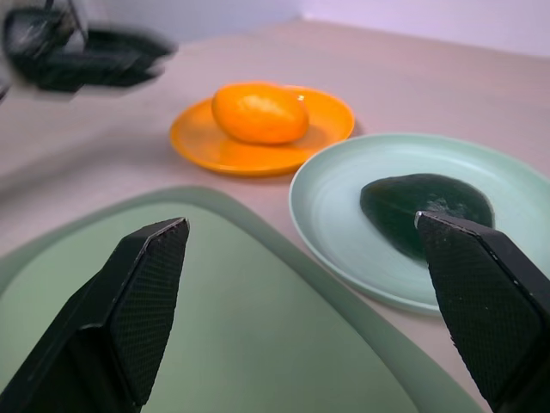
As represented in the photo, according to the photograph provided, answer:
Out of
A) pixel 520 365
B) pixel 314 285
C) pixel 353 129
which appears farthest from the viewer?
pixel 353 129

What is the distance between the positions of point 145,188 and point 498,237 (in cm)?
29.1

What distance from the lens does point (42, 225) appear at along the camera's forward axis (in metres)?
0.278

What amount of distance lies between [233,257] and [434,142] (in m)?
0.218

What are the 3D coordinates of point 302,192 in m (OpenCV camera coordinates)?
(0.026, -0.011, 0.270)

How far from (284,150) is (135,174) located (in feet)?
0.488

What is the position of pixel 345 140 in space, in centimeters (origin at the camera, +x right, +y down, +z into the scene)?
(6.9, -6.0, 31.2)

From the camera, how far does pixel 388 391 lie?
6.35 inches

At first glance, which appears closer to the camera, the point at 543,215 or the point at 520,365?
the point at 520,365

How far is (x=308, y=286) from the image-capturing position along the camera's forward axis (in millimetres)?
214

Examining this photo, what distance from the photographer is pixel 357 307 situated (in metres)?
0.200

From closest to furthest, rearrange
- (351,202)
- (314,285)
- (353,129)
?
(314,285), (351,202), (353,129)

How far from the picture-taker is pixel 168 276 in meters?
0.085

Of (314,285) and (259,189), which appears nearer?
(314,285)

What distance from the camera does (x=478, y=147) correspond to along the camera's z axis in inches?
11.68

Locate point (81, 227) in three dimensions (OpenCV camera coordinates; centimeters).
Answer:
(-15.2, 1.7, 27.1)

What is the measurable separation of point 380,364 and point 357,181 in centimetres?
15.6

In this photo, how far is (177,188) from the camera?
30.8 centimetres

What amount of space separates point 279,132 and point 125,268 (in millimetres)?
282

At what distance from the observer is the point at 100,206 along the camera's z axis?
294mm

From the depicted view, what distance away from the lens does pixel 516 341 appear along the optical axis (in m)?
0.062

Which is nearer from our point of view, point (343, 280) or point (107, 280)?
point (107, 280)

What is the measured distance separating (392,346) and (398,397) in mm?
26
